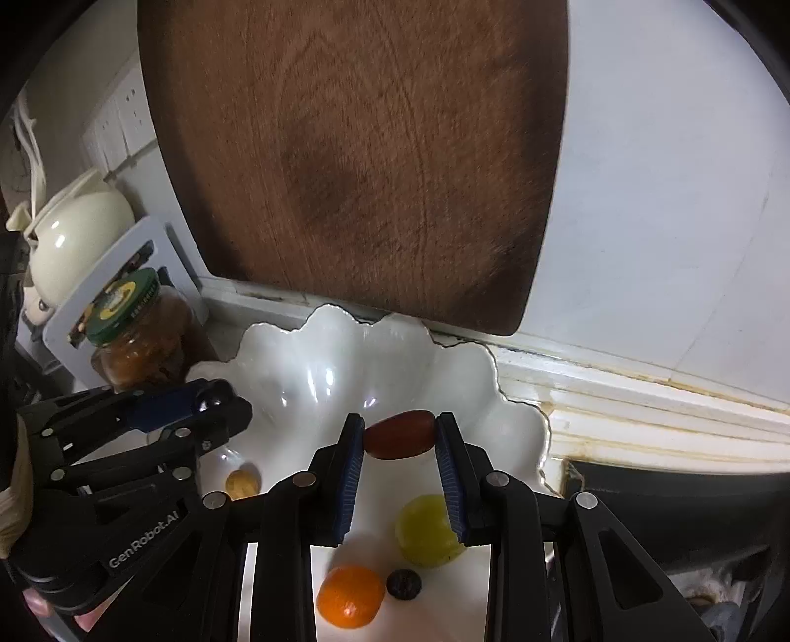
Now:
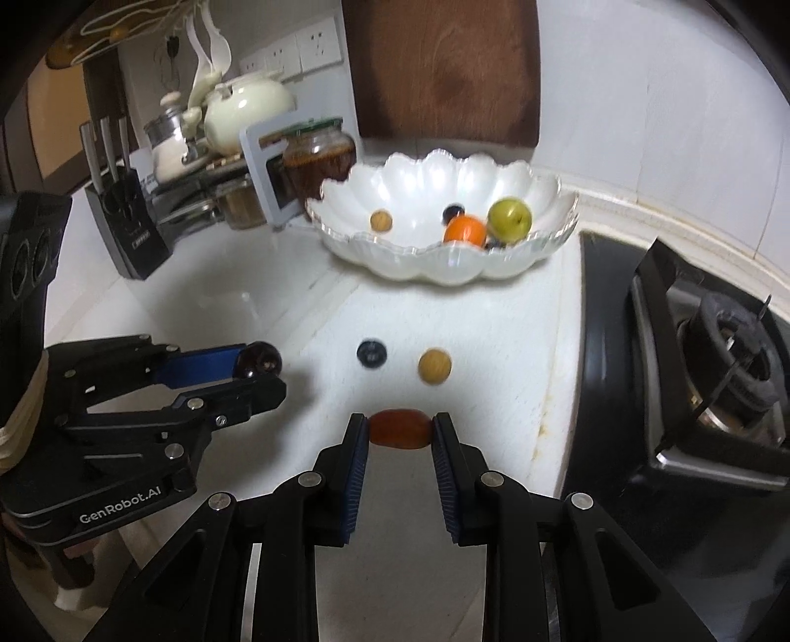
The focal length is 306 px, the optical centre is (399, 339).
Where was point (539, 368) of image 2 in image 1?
out of view
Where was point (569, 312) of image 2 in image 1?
out of view
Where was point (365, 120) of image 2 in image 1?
[208, 251]
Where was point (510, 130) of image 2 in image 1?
[459, 301]
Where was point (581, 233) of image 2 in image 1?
[566, 472]
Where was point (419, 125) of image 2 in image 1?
[282, 267]
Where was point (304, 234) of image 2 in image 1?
hidden
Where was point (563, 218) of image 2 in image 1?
hidden
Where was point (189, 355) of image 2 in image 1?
moved
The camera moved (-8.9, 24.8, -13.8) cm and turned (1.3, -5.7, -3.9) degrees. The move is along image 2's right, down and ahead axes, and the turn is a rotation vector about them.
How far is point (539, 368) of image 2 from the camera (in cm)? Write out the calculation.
In image 1: out of view, so can't triangulate
Depth ≈ 20.2 cm
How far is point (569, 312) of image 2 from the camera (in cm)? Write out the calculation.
In image 1: out of view, so can't triangulate
Depth ≈ 23.5 cm
